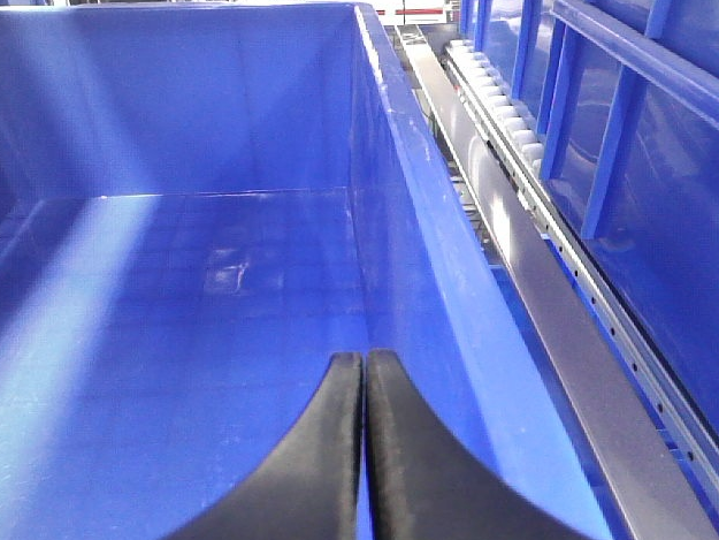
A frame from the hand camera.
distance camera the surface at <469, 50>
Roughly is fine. 90 cm.
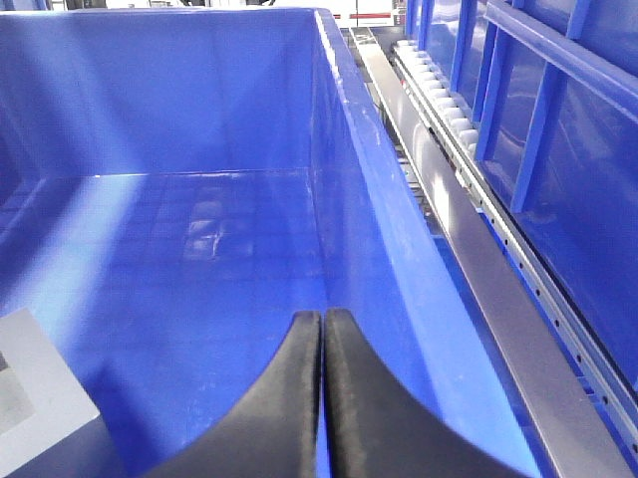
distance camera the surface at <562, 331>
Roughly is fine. 39 cm.
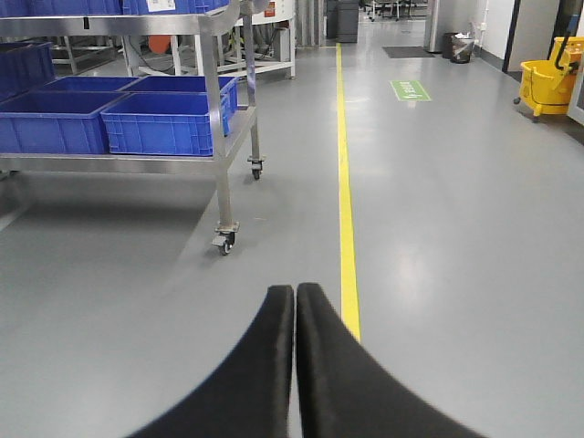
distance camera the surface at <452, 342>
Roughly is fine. 138 cm.
